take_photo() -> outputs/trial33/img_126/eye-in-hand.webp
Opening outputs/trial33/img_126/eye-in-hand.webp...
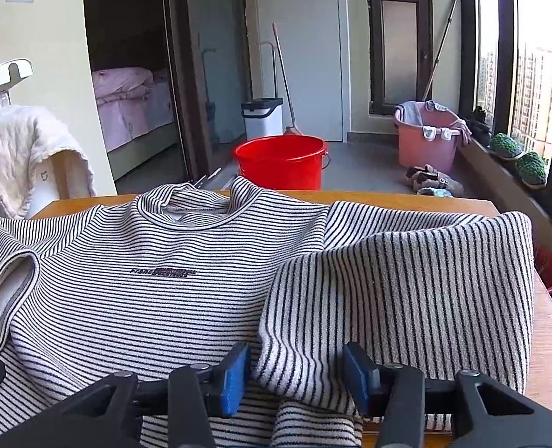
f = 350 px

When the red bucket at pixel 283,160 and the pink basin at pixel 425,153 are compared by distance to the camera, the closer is the red bucket.
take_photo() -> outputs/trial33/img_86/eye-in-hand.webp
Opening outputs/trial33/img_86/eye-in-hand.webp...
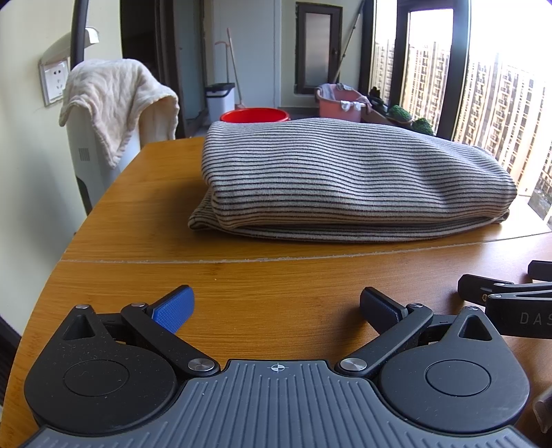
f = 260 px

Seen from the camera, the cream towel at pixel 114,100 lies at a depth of 29.1 cm.
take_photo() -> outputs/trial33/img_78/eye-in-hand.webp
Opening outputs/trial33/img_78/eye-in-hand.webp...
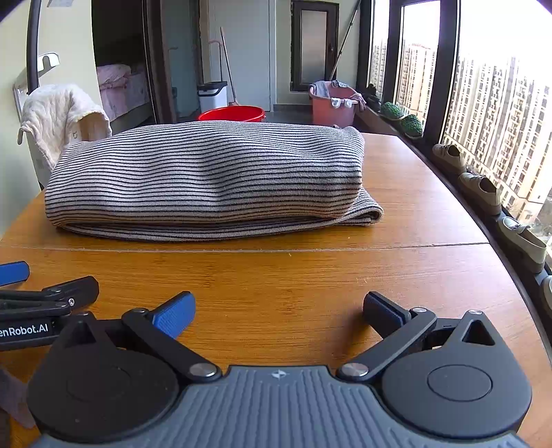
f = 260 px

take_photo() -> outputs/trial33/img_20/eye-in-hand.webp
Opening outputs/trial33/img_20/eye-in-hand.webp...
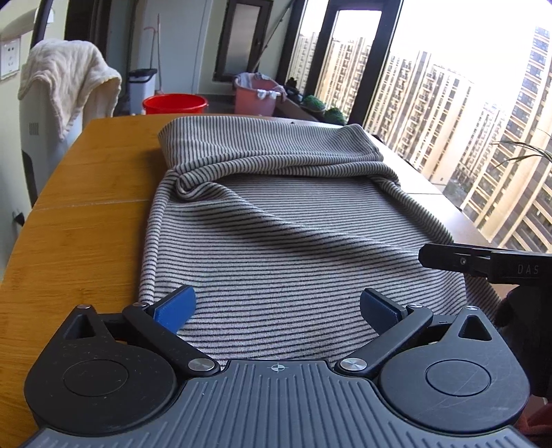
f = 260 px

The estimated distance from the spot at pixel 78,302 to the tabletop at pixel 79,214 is 9.6 cm.
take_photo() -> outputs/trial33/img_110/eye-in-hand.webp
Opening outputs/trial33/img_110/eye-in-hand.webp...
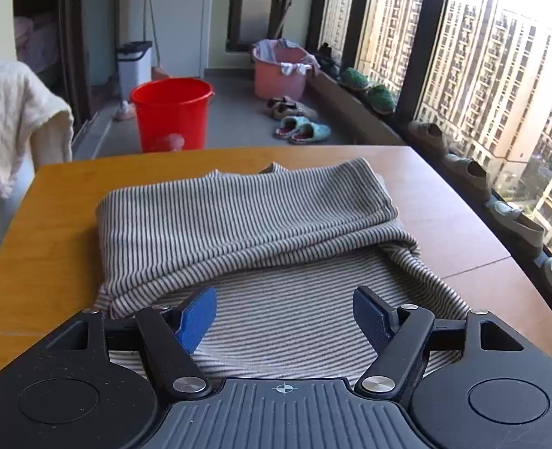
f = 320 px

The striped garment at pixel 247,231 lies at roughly 28.8 cm from the camera.
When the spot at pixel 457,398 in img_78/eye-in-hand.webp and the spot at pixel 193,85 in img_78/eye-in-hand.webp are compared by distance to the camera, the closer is the spot at pixel 457,398 in img_78/eye-in-hand.webp.
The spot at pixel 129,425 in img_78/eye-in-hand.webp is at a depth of 3.3 cm.
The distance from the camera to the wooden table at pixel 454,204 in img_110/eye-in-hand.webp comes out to 39.3 cm.
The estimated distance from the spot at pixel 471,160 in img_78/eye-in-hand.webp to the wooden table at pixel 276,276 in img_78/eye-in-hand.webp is 117.5 cm.
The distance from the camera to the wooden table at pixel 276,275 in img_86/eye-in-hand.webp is 17.1 cm.
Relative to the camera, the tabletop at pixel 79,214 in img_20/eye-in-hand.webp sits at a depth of 18.5 cm.
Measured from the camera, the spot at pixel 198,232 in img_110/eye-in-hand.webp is 27.7 cm away.
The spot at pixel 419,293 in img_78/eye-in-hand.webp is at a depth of 15.8 cm.
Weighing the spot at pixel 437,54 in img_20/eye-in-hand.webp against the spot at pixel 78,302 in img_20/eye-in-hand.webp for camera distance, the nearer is the spot at pixel 78,302 in img_20/eye-in-hand.webp.
